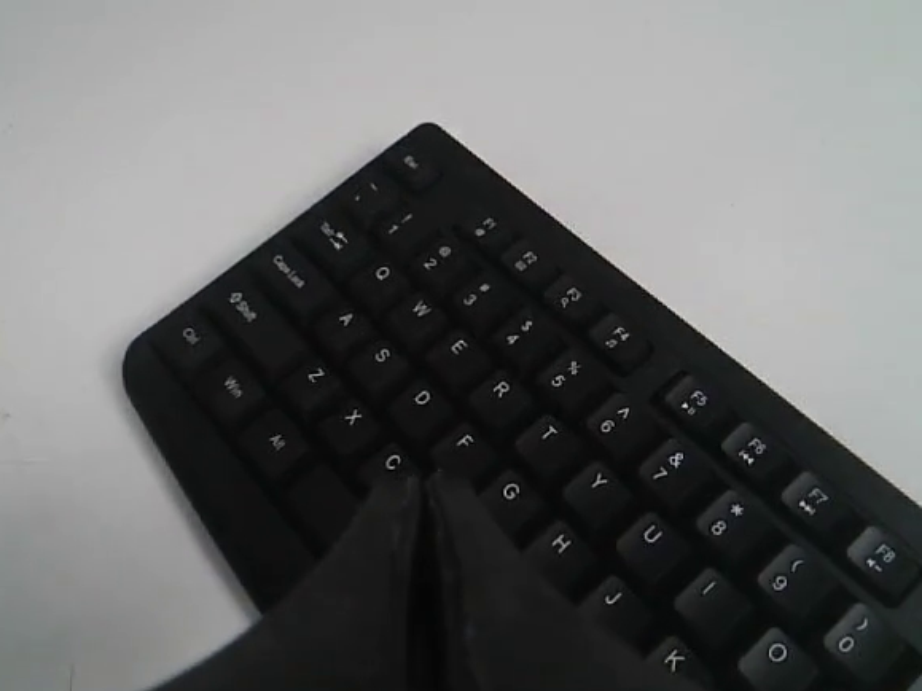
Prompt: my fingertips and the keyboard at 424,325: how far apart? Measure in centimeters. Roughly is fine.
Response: 13

